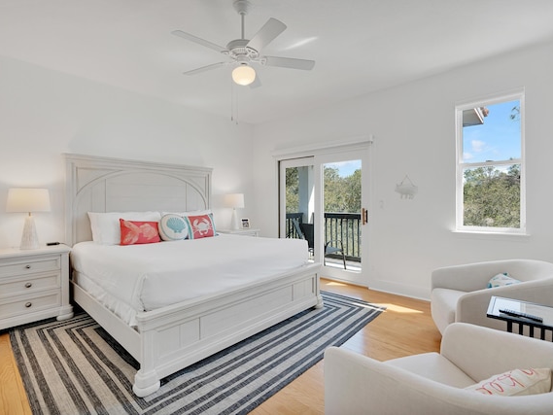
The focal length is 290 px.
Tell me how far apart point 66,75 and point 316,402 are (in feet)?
13.5

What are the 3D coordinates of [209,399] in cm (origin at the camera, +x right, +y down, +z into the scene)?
(-41, 117, 175)

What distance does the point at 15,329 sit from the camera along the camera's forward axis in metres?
2.60

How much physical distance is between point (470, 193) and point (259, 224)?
3.37 meters

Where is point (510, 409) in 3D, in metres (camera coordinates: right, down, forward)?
(0.59, 0.51, 0.76)

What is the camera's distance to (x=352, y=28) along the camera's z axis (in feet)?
8.27

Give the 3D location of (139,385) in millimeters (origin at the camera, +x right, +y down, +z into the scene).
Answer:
(-852, 1103, 1760)

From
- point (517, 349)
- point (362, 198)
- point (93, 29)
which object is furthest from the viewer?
point (362, 198)

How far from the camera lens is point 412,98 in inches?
147

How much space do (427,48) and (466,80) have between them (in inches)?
32.0

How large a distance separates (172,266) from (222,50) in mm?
1647

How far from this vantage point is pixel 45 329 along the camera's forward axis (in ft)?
8.61

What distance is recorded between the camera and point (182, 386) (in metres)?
1.87

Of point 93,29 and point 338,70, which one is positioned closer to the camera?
point 93,29

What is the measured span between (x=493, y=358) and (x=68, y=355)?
9.01ft

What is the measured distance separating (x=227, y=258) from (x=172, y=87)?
2.59 m

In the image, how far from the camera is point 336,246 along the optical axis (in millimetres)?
4584

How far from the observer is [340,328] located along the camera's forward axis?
9.26ft

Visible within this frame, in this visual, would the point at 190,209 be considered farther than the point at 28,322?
Yes

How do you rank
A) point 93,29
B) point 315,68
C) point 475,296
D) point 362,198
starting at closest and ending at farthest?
point 475,296, point 93,29, point 315,68, point 362,198

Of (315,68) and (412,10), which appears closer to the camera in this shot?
(412,10)

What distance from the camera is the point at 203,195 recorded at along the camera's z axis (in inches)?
182

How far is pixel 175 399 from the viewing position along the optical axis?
1739 millimetres
